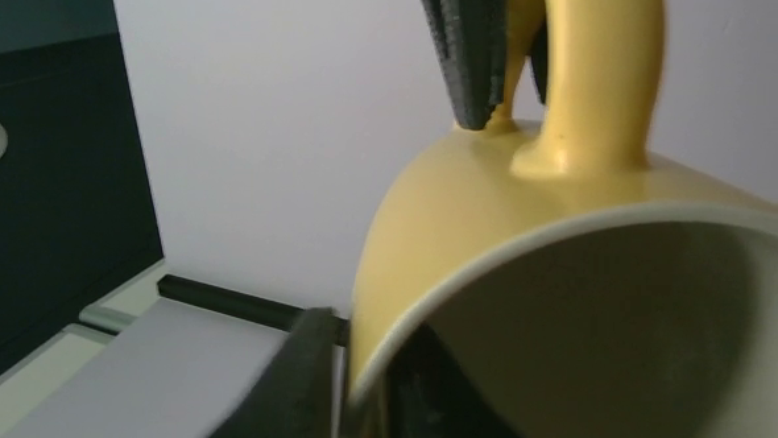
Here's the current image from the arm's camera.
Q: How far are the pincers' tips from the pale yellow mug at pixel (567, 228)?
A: 4.9 cm, roughly.
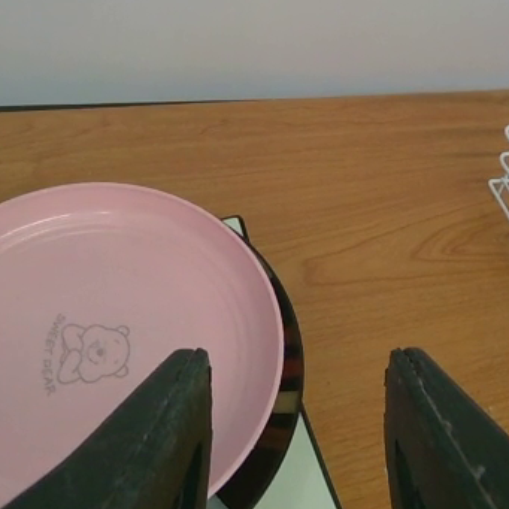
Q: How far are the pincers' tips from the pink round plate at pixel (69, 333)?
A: 26.3 cm, roughly.
